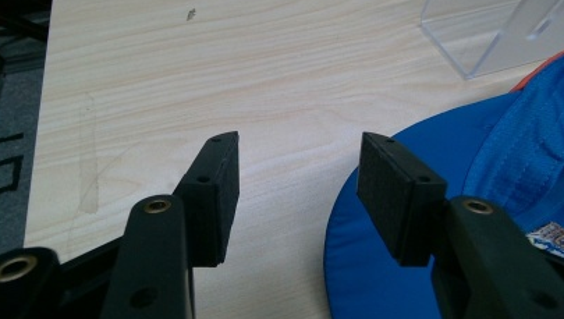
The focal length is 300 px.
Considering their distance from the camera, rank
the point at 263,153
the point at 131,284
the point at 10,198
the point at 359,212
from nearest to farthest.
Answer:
the point at 131,284 → the point at 359,212 → the point at 263,153 → the point at 10,198

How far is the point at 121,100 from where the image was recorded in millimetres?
199

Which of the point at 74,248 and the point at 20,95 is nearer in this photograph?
the point at 74,248

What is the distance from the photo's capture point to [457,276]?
0.07 m

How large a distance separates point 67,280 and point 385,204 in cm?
8.0

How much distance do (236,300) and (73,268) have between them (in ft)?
0.29

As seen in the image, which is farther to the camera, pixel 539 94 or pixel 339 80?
pixel 339 80

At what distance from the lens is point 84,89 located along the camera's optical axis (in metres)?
0.20

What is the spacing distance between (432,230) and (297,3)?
23.2 cm

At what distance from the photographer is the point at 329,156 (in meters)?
0.18

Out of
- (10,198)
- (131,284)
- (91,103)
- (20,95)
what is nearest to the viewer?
(131,284)

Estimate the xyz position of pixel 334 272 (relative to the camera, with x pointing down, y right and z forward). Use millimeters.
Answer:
(49, 23, 132)

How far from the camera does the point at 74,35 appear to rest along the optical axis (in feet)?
0.77

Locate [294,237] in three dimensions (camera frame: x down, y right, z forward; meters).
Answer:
(0.040, 0.006, 0.153)

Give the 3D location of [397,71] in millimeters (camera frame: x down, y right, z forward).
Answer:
(-62, 81, 212)

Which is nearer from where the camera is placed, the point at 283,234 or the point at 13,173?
the point at 283,234

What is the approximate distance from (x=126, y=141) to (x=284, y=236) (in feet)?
0.37

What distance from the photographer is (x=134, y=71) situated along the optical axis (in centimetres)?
21.3

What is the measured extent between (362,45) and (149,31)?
166mm

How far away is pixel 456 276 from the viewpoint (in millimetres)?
67

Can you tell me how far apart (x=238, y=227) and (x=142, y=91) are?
0.391 feet

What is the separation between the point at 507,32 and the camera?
0.572 feet

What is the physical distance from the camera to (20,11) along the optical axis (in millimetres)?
1093
